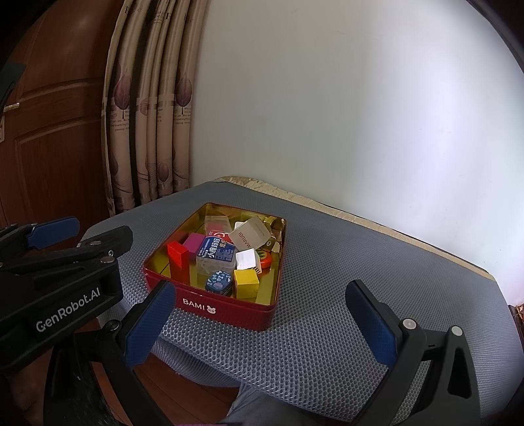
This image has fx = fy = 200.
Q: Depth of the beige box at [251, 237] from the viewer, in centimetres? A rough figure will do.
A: I'd say 32 centimetres.
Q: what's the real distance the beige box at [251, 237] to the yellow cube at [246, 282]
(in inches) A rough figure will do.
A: approx 3 inches
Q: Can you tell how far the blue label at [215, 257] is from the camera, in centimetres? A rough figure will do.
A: The blue label at [215, 257] sits about 30 centimetres away.
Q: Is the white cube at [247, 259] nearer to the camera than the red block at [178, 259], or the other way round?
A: It's the red block.
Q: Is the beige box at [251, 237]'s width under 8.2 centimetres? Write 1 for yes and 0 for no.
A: 1
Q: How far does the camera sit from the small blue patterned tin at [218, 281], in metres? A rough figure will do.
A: Its depth is about 0.28 metres.
